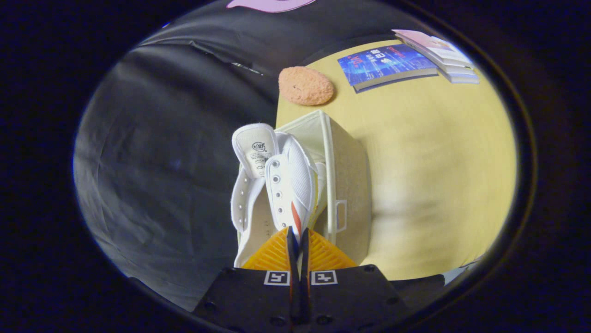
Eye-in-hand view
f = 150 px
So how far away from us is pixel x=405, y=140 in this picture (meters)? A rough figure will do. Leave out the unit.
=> 0.24
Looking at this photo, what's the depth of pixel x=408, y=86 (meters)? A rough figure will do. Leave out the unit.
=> 0.22
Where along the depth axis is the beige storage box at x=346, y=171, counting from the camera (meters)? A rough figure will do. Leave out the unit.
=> 0.18
